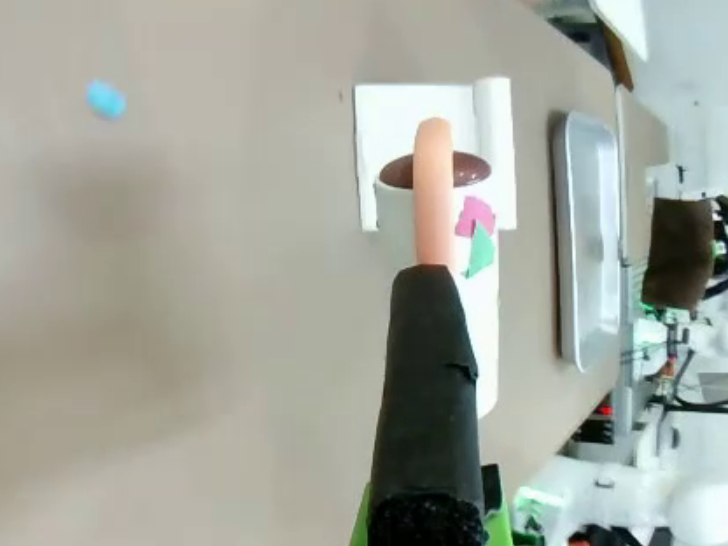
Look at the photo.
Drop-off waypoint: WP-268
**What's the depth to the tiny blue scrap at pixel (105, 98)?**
0.271 meters

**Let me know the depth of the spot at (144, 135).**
0.291 meters

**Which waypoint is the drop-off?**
The drop-off waypoint is WP-268.

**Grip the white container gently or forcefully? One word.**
Gently

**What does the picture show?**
A gripper with a black sleeve and a peach-coloured tip reaches over a beige table holding a white container, a small blue object and a shallow metal tray, with a cluttered workspace beyond.

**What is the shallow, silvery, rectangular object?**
It is a metal tray.

